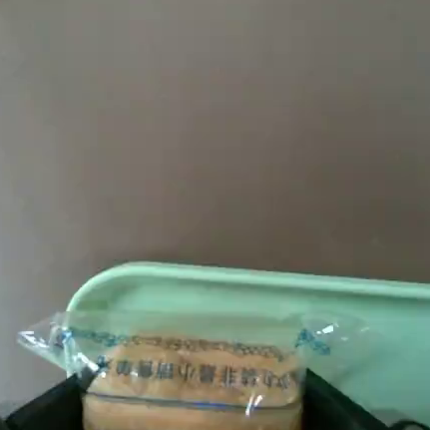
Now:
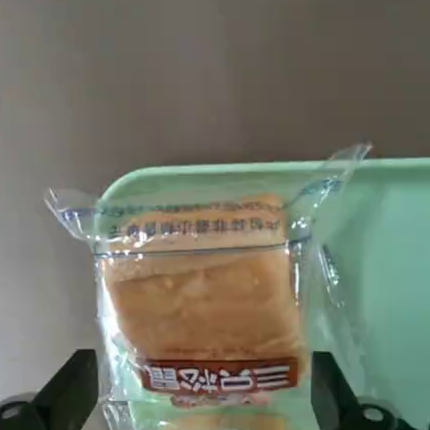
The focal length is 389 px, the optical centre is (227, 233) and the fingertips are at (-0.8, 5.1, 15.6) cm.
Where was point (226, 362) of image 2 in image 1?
out of view
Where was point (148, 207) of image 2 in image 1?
[144, 337]
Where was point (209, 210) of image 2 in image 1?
[215, 350]
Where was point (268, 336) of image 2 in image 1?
out of view
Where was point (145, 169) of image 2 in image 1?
[133, 265]
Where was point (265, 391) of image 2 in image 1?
out of view
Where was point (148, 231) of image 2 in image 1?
[142, 372]
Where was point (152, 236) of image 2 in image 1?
[147, 379]
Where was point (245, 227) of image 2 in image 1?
[257, 382]
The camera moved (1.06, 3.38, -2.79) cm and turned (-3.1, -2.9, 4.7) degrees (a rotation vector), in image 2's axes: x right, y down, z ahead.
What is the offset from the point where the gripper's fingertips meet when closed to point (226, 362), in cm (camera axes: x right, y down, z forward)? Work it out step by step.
Match in image 1: out of view, so can't triangulate
Depth by eye: about 15.0 cm
Right of the camera = (x - centre x) * depth / focal length = (226 - 227) * 15.0 / 389 = 0.0 cm
Down from the camera = (y - centre y) * depth / focal length = (362 - 233) * 15.0 / 389 = 5.0 cm
From the fingertips = (right, down, depth) - fingertips = (0.0, 5.0, 15.0) - (-0.8, 5.1, 15.6) = (0.8, -0.1, -0.6) cm
Between the fingers? yes
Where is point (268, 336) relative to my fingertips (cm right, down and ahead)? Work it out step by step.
Match in image 1: out of view, so can't triangulate
Depth by eye: about 14.6 cm
Right of the camera = (x - centre x) * depth / focal length = (268 - 227) * 14.6 / 389 = 1.5 cm
Down from the camera = (y - centre y) * depth / focal length = (336 - 233) * 14.6 / 389 = 3.9 cm
From the fingertips = (right, down, depth) - fingertips = (1.5, 3.9, 14.6) - (-0.8, 5.1, 15.6) = (2.3, -1.2, -1.0) cm
Between the fingers? maybe
